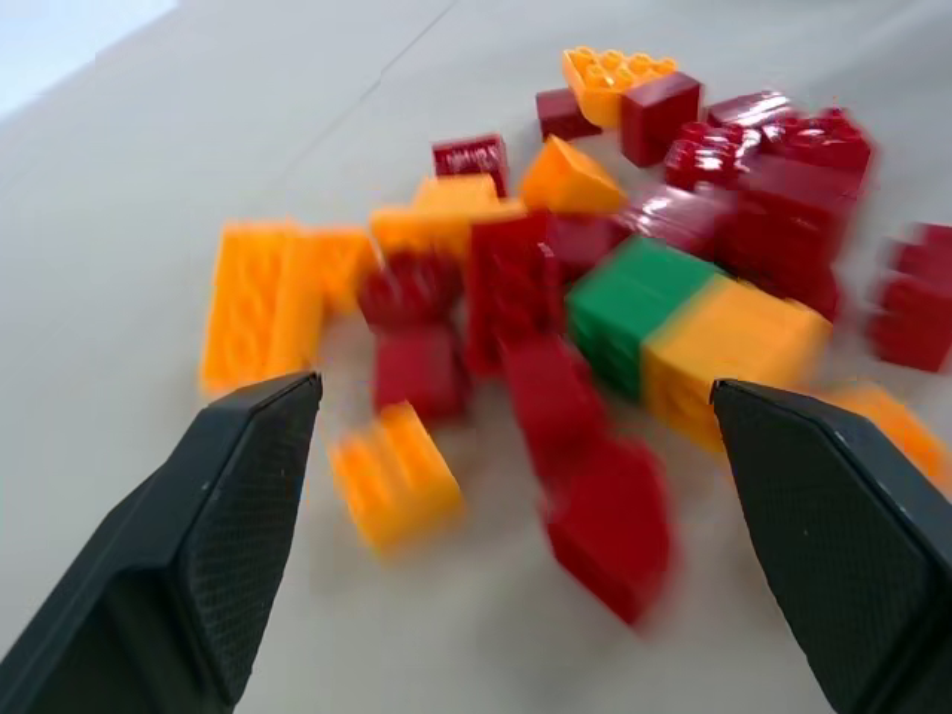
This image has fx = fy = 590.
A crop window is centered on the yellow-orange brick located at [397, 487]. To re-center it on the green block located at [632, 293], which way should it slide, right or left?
right
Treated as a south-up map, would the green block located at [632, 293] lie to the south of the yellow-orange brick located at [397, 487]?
yes
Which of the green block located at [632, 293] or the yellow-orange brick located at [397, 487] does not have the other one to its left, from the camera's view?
the yellow-orange brick
